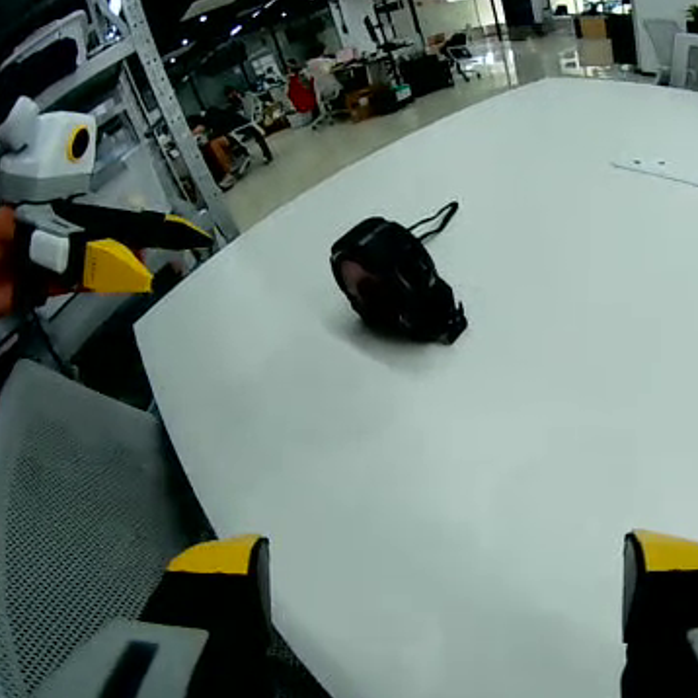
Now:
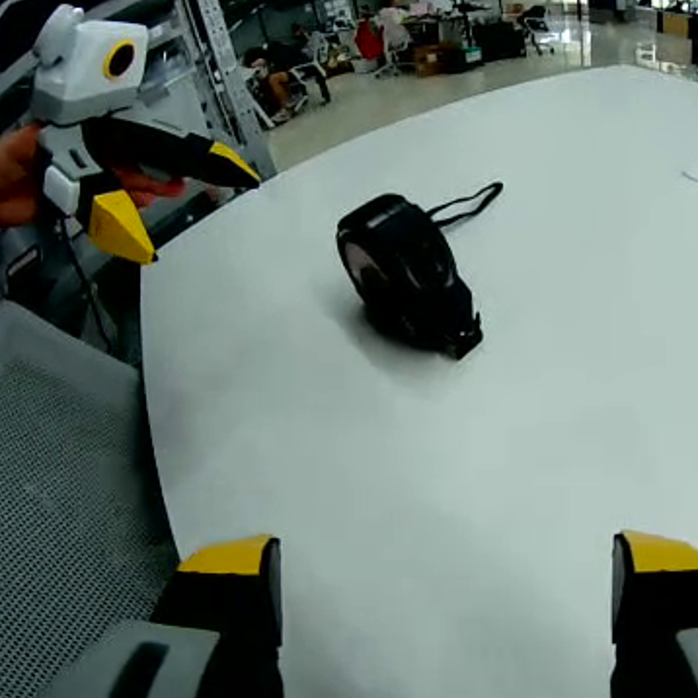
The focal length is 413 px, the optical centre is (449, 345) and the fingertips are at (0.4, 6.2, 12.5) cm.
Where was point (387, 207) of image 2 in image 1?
[372, 227]
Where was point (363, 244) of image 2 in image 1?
[358, 260]
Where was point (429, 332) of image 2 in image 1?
[423, 326]
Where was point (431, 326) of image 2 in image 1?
[424, 318]
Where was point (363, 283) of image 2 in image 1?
[360, 295]
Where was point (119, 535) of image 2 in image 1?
[160, 558]
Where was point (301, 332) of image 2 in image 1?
[307, 348]
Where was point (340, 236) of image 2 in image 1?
[334, 258]
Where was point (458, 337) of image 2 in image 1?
[447, 325]
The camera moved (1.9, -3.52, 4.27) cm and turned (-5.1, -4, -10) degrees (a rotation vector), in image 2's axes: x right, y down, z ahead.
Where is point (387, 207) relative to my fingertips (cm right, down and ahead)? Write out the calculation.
Match in image 1: (372, 227)
Lens distortion: small
Corrected for the turn = (372, 227) rotated by (5.1, 4, 10) degrees = (425, 178)
Disparity in x = 425 - 387 = 38 px
Pixels from centre = 425 - 449 = -24 px
Depth = (focal length * move right - pixels from centre * move ahead) / disparity = (413 * 1.9 - (-24) * 4.27) / 38 = (784.7 - (-102.48)) / 38 = 887.18 / 38 = 23.3 cm
Right of the camera ≈ -3.7 cm
Down from the camera ≈ -8.2 cm
Offset = (right, down, depth) - fingertips = (-3.7, -8.2, 23.3) - (0.4, 6.2, 12.5) = (-4.1, -14.4, 10.8) cm
Between the fingers? no
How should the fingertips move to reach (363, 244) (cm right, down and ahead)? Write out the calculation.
Match in image 1: (358, 260)
Lens distortion: small
Corrected for the turn = (358, 260) rotated by (5.1, 4, 10) degrees = (405, 210)
Disparity in x = 405 - 363 = 42 px
Pixels from centre = 405 - 449 = -44 px
Depth = (focal length * move right - pixels from centre * move ahead) / disparity = (413 * 1.9 - (-44) * 4.27) / 42 = (784.7 - (-187.88)) / 42 = 972.58 / 42 = 23.2 cm
Right of the camera ≈ -5.0 cm
Down from the camera ≈ -5.9 cm
Offset = (right, down, depth) - fingertips = (-5.0, -5.9, 23.2) - (0.4, 6.2, 12.5) = (-5.4, -12.1, 10.7) cm
Between the fingers? no
